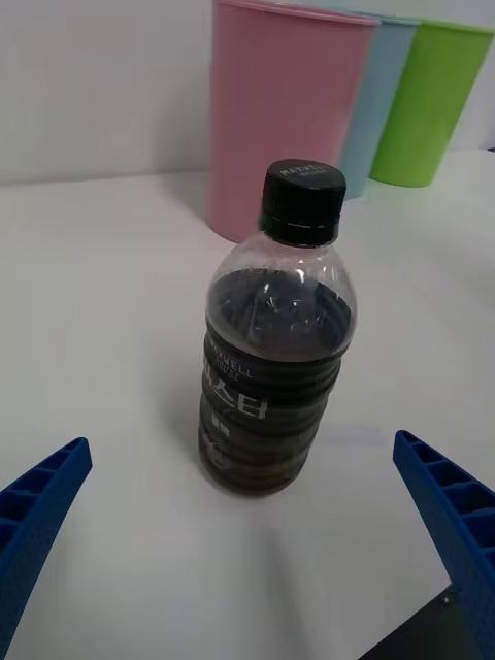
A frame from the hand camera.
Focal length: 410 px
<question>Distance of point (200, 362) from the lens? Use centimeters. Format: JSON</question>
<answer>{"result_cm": 32.3}</answer>
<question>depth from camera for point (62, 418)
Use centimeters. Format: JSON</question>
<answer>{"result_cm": 27.2}</answer>
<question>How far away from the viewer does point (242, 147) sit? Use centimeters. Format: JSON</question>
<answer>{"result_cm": 40.6}</answer>
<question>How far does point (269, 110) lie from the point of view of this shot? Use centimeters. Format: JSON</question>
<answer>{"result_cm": 37.6}</answer>
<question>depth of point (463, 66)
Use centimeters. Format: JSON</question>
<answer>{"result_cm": 58.0}</answer>
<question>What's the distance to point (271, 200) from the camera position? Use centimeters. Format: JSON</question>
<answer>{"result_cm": 14.5}</answer>
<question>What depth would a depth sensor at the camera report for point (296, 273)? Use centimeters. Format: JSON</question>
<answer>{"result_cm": 15.7}</answer>
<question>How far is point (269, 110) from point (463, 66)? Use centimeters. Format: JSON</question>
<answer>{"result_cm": 39.8}</answer>
